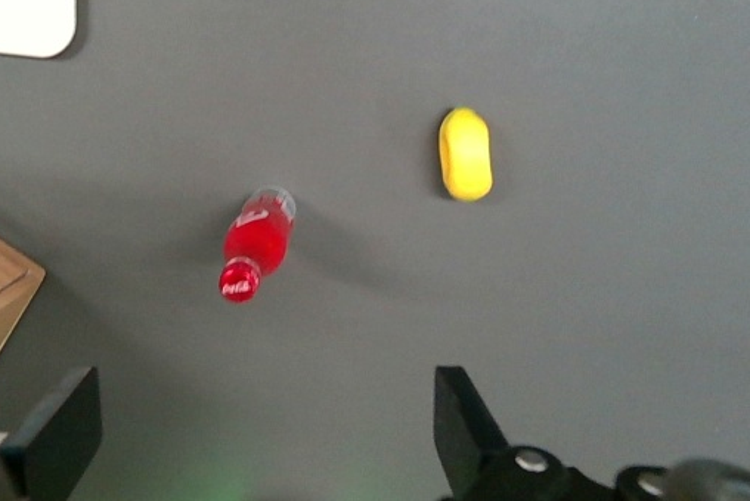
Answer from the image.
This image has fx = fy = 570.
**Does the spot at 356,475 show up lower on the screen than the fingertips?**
yes

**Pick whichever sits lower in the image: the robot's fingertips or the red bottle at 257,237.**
the robot's fingertips

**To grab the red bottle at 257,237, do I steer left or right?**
left

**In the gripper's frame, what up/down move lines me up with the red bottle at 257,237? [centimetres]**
down: 2.8

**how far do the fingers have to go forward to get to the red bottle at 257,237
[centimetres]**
29.6

